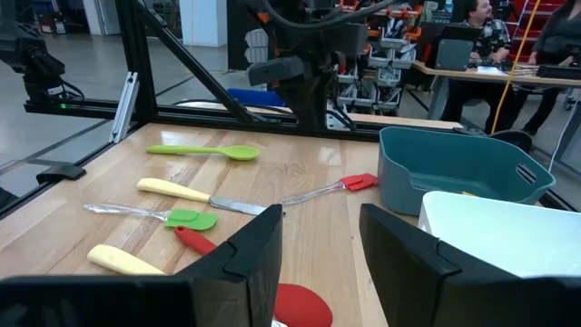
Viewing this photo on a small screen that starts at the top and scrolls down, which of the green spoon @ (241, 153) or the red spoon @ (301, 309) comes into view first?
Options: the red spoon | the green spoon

the green spoon

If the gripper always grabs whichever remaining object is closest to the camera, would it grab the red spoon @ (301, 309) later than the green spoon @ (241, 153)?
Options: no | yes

no

